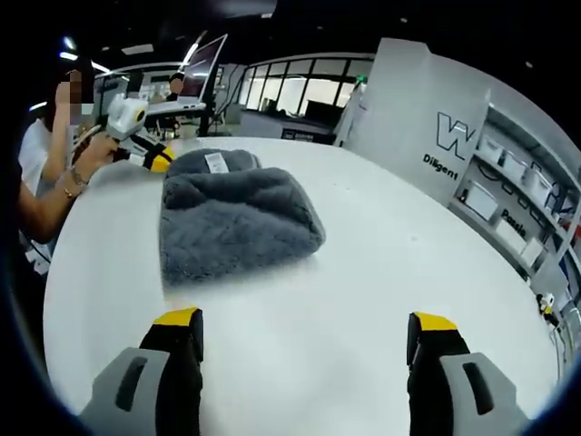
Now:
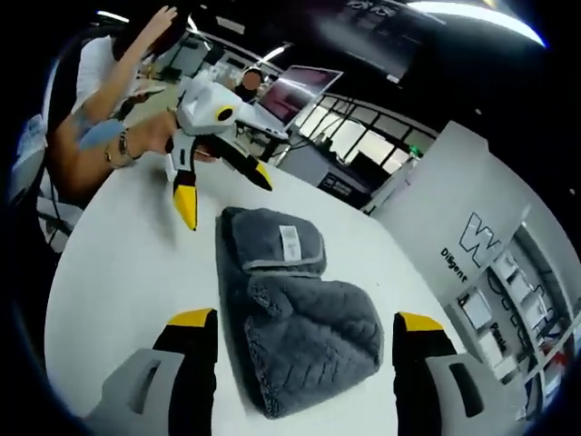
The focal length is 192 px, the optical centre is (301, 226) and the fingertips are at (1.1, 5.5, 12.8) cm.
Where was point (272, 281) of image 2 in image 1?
[181, 177]
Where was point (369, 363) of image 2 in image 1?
[300, 231]
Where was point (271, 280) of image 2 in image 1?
[183, 178]
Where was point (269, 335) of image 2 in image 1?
[179, 217]
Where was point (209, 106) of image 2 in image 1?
[129, 115]
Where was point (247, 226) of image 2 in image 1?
[176, 164]
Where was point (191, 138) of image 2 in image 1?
[129, 140]
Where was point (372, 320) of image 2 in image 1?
[288, 184]
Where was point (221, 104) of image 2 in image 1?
[136, 110]
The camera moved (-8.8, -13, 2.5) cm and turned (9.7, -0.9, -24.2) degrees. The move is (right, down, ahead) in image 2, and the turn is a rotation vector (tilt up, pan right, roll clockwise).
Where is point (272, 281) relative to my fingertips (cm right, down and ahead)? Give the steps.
In image 1: (181, 177)
Lens distortion: too large to triangulate
Depth ≈ 18.0 cm
Right of the camera ≈ -2.8 cm
Down from the camera ≈ 5.3 cm
Offset = (right, down, depth) - fingertips = (-2.8, 5.3, 18.0) - (1.1, 5.5, 12.8) = (-3.9, -0.2, 5.2) cm
Between the fingers? no
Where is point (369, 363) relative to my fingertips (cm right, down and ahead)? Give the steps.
In image 1: (300, 231)
Lens distortion: too large to triangulate
Depth ≈ 18.1 cm
Right of the camera ≈ 8.3 cm
Down from the camera ≈ 16.9 cm
Offset = (right, down, depth) - fingertips = (8.3, 16.9, 18.1) - (1.1, 5.5, 12.8) = (7.2, 11.4, 5.3) cm
Between the fingers? no
